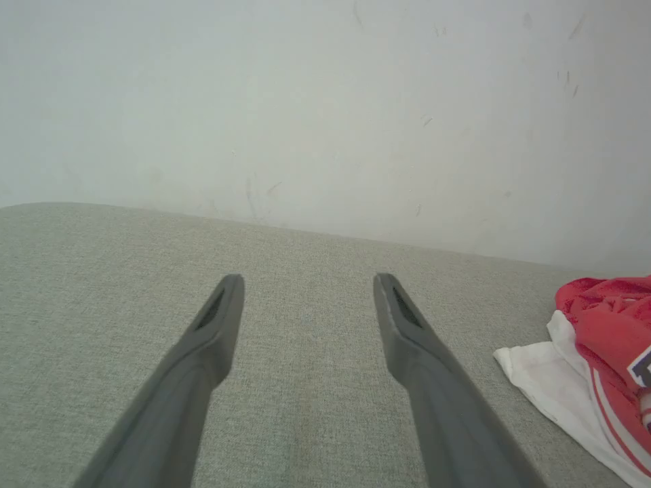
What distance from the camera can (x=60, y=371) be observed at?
0.616 feet

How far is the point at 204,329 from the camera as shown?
79 mm

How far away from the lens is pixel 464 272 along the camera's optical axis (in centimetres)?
35.8

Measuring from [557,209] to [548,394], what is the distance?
1.343 feet

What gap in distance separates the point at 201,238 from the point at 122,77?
0.912 feet

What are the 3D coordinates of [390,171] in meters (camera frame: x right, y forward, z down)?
(0.096, 0.499, -0.107)

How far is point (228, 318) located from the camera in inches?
3.34

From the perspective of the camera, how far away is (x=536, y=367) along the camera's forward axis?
0.781 ft

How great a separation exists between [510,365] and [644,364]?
0.254 feet

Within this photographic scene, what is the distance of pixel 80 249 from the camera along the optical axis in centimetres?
29.9

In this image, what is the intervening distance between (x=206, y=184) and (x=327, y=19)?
288mm

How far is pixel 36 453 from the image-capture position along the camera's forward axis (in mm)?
151

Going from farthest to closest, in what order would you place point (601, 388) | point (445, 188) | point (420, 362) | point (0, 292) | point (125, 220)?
point (445, 188) > point (125, 220) > point (0, 292) > point (601, 388) > point (420, 362)

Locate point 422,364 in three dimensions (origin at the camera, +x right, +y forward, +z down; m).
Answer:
(0.022, 0.075, 0.027)

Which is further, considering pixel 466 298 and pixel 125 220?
pixel 125 220

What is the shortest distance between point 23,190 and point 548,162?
2.704 feet

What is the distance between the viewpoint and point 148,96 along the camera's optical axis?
0.447 m

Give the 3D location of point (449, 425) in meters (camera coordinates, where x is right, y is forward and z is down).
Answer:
(0.023, 0.063, 0.034)

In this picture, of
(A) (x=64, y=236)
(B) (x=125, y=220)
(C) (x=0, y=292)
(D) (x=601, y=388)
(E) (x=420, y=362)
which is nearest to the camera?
(E) (x=420, y=362)

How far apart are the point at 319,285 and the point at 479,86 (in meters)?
0.346

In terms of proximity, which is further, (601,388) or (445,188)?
(445,188)

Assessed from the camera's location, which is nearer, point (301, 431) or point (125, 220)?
point (301, 431)

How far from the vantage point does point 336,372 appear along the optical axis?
0.692 feet
